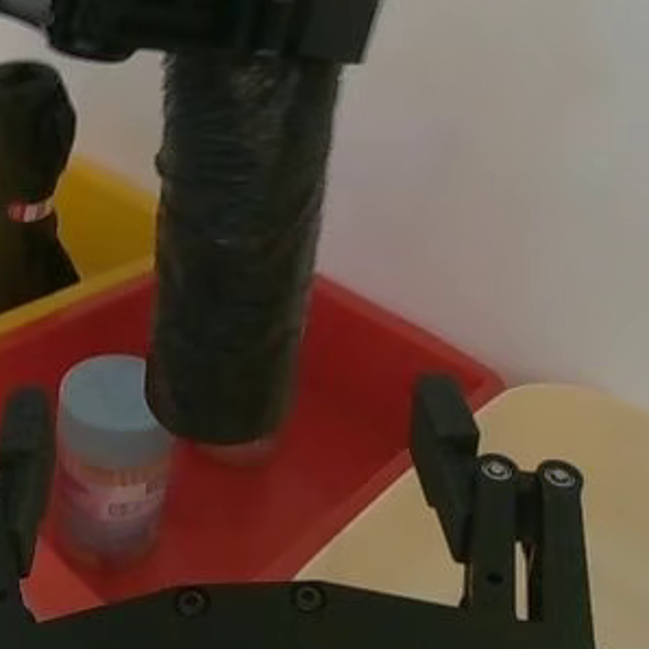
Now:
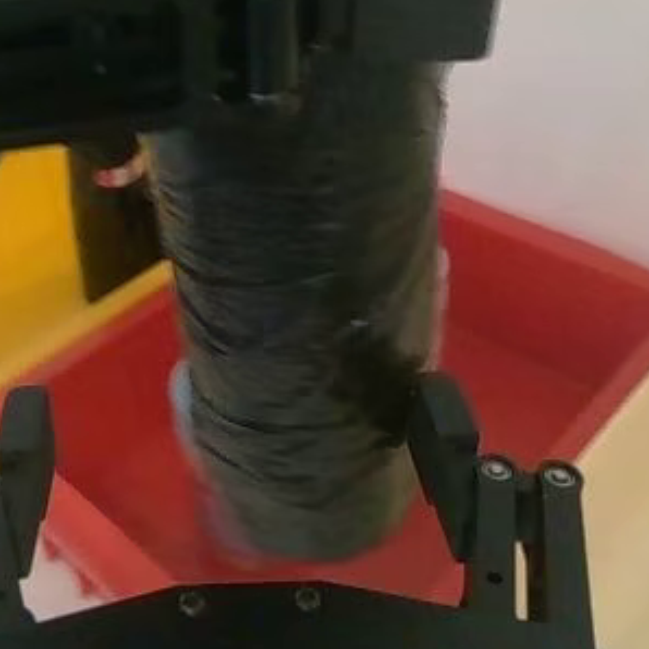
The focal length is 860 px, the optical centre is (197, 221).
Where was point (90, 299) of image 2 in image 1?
out of view
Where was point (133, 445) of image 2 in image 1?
hidden
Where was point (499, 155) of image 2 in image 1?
[354, 245]
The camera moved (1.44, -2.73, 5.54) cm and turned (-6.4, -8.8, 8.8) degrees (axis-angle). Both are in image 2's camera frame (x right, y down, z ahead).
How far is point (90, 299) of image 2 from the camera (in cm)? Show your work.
Match in image 1: out of view, so can't triangulate
Estimated depth ≈ 47.8 cm
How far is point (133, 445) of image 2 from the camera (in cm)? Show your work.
Match in image 1: hidden, so can't triangulate
Estimated depth ≈ 38.1 cm
